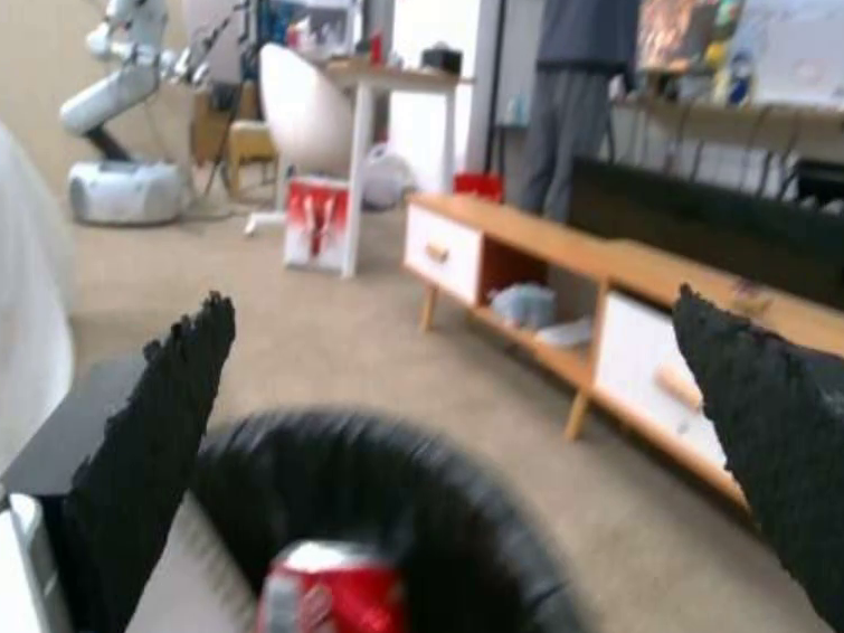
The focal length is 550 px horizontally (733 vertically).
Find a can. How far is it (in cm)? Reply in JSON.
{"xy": [329, 620], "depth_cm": 21.8}
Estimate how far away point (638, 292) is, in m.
1.241
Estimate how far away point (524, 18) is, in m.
3.776
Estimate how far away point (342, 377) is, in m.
1.661
